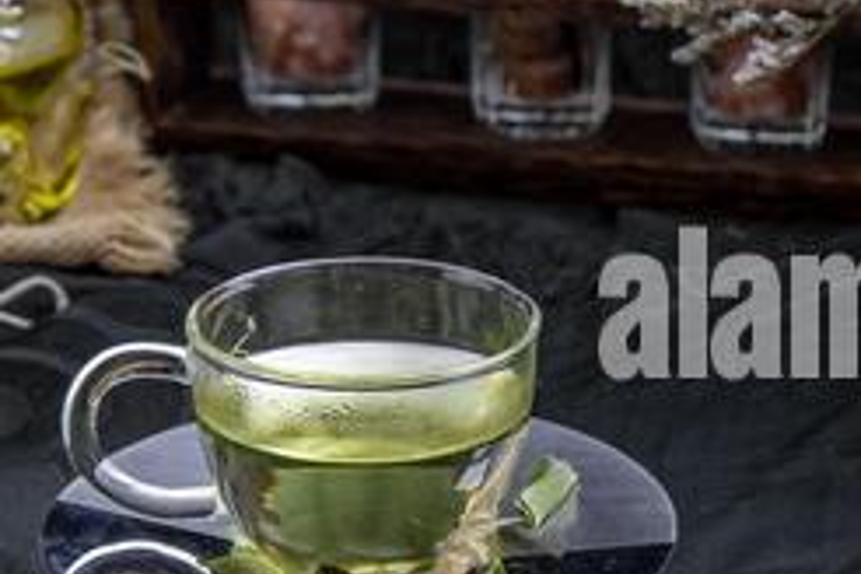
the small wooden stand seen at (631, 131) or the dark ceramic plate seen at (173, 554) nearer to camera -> The dark ceramic plate.
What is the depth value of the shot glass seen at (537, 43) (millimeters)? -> 1164 mm.
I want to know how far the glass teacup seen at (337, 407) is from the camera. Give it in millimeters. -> 856 mm.
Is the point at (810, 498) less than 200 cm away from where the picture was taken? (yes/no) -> Yes.
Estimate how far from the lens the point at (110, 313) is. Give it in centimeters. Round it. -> 108 cm.
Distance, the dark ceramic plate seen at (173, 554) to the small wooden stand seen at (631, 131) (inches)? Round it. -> 14 in.
